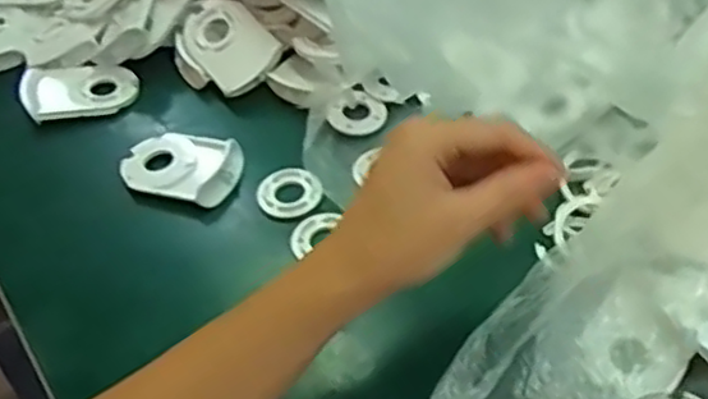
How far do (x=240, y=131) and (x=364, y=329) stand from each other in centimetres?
20.9

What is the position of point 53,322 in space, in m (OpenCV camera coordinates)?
(-0.187, 0.077, 0.514)

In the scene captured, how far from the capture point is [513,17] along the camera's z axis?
60.5cm

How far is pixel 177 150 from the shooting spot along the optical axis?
59.8cm

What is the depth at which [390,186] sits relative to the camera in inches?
15.36

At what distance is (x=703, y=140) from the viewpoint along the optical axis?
444 mm

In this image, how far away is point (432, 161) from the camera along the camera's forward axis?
38.6cm

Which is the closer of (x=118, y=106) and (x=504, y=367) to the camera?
(x=504, y=367)

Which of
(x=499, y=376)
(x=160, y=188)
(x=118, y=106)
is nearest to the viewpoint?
(x=499, y=376)

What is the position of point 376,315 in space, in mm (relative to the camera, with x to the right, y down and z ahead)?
(15, 75, 519)

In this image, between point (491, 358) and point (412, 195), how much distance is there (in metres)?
0.108

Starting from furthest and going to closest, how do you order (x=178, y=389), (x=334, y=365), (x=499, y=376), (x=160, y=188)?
1. (x=160, y=188)
2. (x=334, y=365)
3. (x=499, y=376)
4. (x=178, y=389)

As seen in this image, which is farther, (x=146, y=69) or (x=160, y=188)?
(x=146, y=69)

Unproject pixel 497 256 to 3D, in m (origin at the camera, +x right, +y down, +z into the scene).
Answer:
(0.096, 0.038, 0.532)

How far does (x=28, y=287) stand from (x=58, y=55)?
0.232m

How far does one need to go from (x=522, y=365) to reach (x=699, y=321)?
0.328 ft

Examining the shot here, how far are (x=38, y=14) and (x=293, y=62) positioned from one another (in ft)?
0.801

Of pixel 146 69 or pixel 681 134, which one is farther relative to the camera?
pixel 146 69

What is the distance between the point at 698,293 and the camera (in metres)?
0.428

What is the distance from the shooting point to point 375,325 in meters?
0.516

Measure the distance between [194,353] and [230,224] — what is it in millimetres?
183

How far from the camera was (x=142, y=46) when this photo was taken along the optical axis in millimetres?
668

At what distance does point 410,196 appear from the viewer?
1.268 ft
